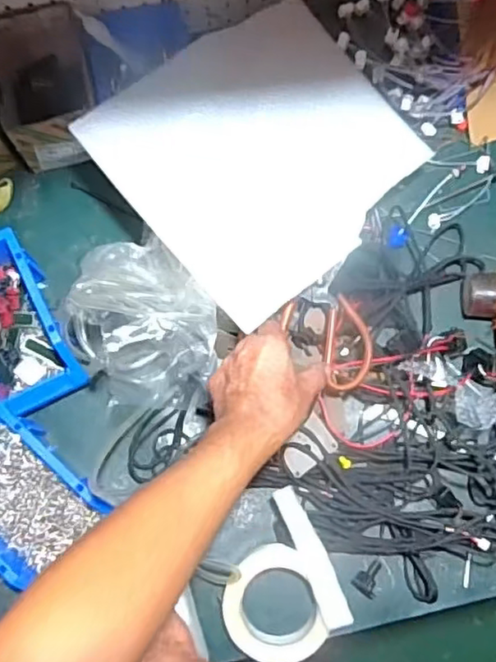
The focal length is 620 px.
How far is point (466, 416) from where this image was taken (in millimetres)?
673

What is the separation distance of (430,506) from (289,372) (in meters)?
0.27

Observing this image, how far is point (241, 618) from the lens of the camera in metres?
0.64

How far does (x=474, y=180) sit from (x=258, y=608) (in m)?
0.57

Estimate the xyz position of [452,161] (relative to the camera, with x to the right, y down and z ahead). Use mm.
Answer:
(258, -212, 773)

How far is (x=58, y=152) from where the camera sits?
2.407 ft

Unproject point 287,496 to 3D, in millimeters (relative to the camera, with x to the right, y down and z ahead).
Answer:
(44, 174, 648)

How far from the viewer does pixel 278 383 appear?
53.5 cm

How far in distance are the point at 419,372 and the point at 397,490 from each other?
0.445 feet

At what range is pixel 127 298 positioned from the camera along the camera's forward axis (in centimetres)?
61.4

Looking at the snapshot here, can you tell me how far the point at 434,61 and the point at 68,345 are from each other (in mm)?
536

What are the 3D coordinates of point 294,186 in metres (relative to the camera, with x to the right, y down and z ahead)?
(0.053, -0.159, 0.687)

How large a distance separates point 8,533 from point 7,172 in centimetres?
42.6

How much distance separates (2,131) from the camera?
0.71 meters

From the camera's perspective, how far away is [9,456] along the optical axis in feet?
2.19

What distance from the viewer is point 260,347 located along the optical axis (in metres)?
0.55

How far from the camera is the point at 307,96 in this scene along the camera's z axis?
70.4 cm
